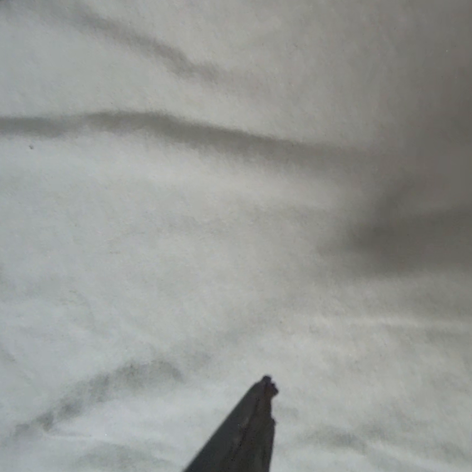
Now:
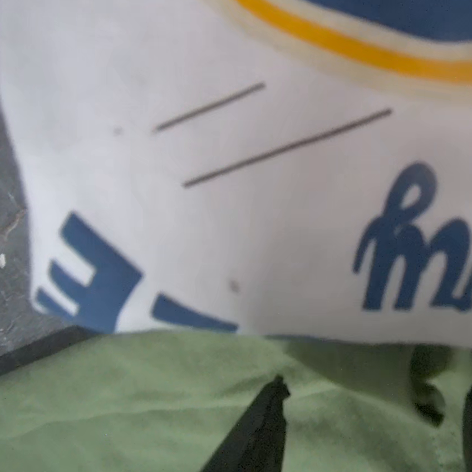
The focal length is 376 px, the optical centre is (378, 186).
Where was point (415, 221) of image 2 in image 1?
out of view
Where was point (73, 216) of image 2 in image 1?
out of view
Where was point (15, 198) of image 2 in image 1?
out of view
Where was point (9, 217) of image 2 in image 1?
out of view
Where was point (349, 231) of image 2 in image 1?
out of view
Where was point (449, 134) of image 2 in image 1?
out of view
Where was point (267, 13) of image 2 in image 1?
out of view
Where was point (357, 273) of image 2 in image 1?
out of view
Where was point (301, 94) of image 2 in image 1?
out of view
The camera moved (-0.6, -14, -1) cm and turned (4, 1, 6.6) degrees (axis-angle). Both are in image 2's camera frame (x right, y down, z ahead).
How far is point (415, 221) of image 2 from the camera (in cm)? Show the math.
In image 1: out of view, so can't triangulate
Estimated depth ≈ 5.5 cm
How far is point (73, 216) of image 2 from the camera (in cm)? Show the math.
In image 1: out of view, so can't triangulate
Estimated depth ≈ 6.4 cm
